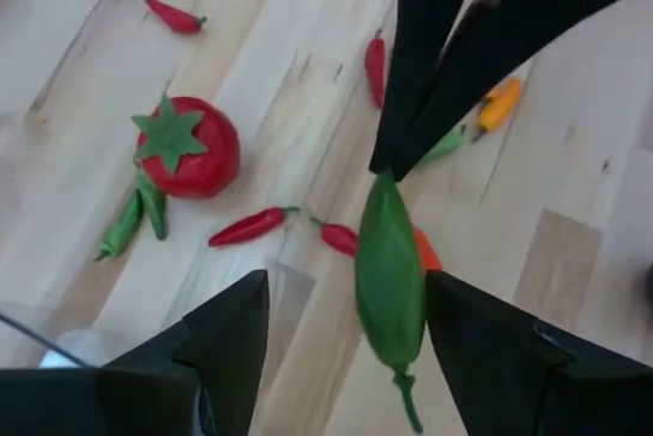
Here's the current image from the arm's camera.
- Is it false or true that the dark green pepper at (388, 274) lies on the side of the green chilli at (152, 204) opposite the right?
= false
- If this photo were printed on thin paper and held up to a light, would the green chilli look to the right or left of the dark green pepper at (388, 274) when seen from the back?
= right
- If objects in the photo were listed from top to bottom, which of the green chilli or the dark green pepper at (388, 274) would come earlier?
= the green chilli
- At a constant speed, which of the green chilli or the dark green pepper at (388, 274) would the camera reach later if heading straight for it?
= the green chilli
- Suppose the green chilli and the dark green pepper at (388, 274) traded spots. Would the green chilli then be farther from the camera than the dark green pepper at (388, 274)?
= no
